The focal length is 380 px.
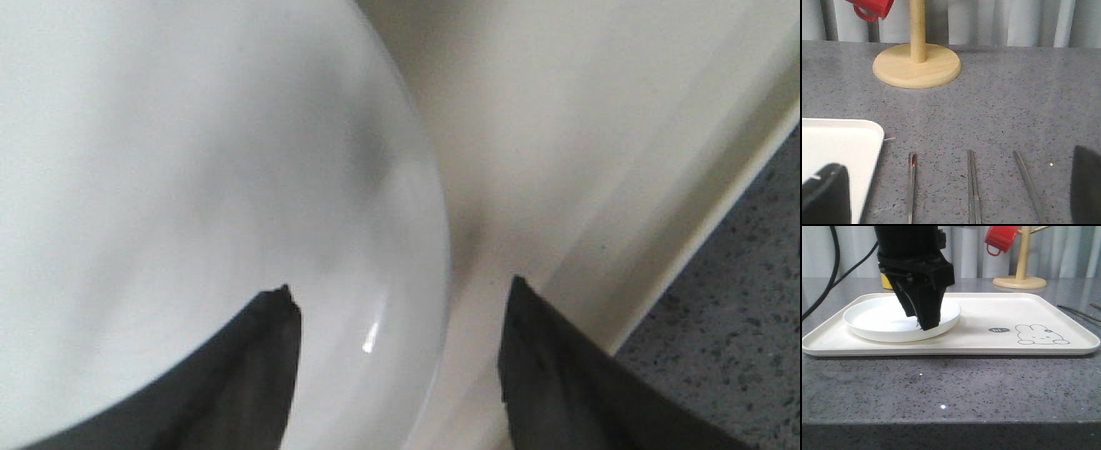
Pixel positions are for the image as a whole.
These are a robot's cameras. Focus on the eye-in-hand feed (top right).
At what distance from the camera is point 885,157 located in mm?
450

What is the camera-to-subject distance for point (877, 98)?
0.556m

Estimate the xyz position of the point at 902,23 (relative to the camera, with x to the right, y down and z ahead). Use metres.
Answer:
(-0.094, -0.168, 0.713)

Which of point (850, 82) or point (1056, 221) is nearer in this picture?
point (1056, 221)

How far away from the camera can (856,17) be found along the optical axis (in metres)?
0.716

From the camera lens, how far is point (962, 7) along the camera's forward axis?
0.682 meters

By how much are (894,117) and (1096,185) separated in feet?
1.421

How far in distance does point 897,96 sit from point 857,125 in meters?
0.094

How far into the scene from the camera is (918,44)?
609 millimetres

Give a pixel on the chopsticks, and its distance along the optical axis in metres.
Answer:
(975, 216), 0.381 metres

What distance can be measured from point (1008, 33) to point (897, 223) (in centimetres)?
44.9

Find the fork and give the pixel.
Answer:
(909, 216)

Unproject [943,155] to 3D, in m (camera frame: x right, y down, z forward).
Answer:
(-0.009, 0.052, 0.454)

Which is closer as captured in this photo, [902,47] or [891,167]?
[891,167]

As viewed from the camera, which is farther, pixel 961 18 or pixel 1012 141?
pixel 961 18

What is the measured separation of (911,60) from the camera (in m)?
0.630

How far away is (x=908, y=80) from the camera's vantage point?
22.75 inches

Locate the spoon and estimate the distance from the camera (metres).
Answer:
[1038,216], 0.382 metres

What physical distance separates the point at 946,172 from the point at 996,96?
177 mm

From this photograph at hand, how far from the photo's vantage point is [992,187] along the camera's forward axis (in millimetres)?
414
